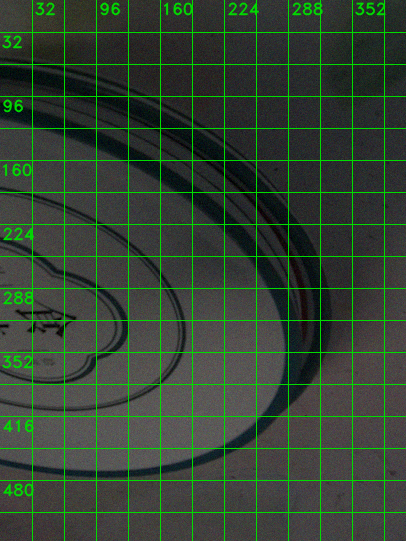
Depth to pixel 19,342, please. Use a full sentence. Seen from the camera, pixel 19,342 lies at a depth of 0.185 metres.
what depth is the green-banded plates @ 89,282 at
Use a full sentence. In this image, the depth of the green-banded plates @ 89,282 is roughly 0.155 metres.
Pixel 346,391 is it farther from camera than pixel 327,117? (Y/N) Y
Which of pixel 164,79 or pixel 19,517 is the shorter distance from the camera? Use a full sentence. Looking at pixel 164,79 and pixel 19,517, what sits nearer the lens is pixel 164,79.
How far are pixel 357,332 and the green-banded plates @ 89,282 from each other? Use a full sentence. The straight-line distance between pixel 357,332 and the green-banded plates @ 89,282 is 0.114 metres.
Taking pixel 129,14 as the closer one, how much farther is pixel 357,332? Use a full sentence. The distance from the camera to pixel 357,332 exceeds that to pixel 129,14 by 0.084 metres.
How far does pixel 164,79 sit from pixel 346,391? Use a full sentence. From pixel 346,391 to pixel 164,79 it is 0.175 metres.
